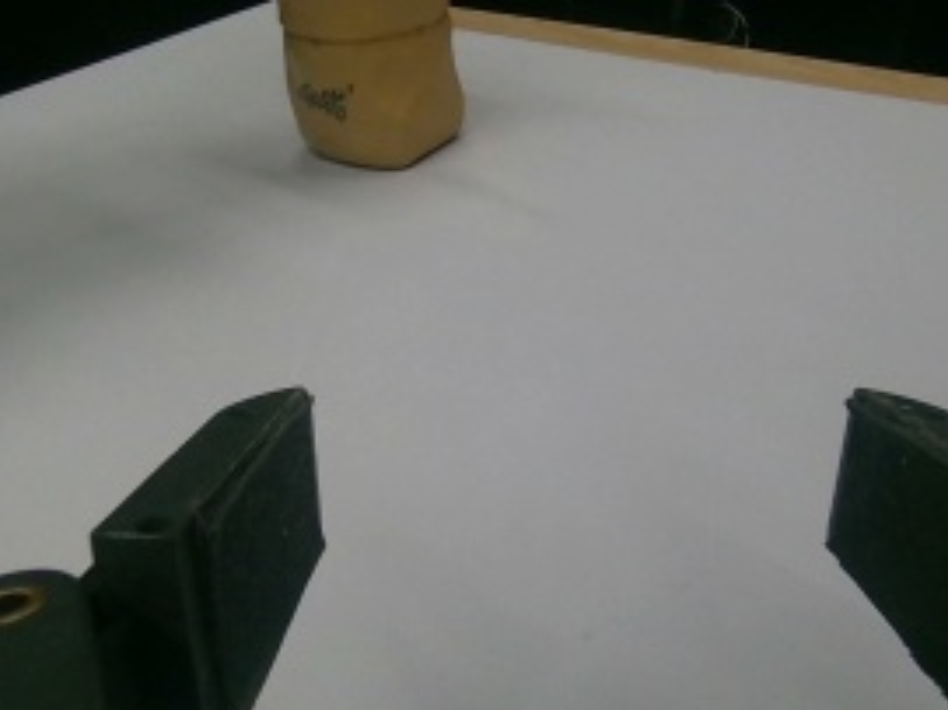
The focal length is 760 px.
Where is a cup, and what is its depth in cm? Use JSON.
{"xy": [369, 85], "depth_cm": 33.0}
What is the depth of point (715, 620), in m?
0.17
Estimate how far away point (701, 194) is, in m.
0.31
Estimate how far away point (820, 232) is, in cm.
28.1
